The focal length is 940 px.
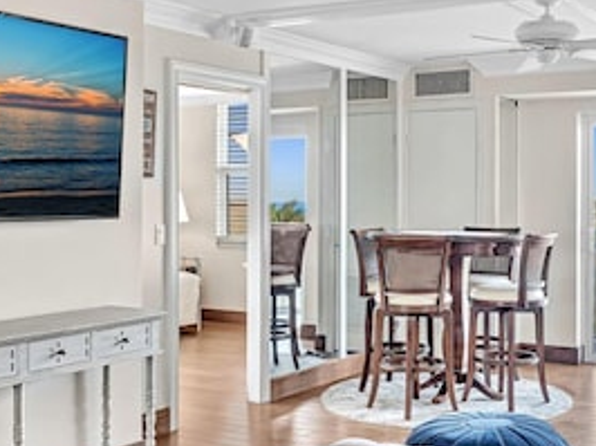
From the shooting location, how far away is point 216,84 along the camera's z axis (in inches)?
228

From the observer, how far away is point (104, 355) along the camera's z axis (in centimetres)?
409

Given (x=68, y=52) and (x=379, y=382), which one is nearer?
(x=68, y=52)

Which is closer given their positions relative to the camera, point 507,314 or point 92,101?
point 92,101

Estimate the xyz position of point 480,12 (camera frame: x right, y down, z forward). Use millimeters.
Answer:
(1062, -1222, 5394)

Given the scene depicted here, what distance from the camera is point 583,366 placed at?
7.15 metres

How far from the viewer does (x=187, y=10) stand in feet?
17.6

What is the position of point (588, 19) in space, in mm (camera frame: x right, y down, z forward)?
(1698, -1194, 5374)

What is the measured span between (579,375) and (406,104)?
8.32 ft

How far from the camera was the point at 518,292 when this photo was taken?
224 inches

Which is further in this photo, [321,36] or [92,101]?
[321,36]

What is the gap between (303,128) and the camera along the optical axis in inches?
292

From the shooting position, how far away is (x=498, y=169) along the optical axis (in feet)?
24.3

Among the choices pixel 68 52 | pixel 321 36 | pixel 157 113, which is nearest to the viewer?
pixel 68 52

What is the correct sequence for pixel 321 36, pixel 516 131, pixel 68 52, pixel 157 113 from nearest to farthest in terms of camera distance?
pixel 68 52, pixel 157 113, pixel 321 36, pixel 516 131

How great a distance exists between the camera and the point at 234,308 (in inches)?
385

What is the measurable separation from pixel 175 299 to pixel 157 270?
0.25 m

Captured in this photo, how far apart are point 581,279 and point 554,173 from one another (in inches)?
34.2

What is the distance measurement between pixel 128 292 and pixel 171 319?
813mm

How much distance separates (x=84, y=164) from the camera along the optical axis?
436 cm

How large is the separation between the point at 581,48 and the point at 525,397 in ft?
7.79

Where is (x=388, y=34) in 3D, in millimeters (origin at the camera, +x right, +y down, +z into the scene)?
(609, -1249, 6238)

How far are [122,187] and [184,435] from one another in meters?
1.55
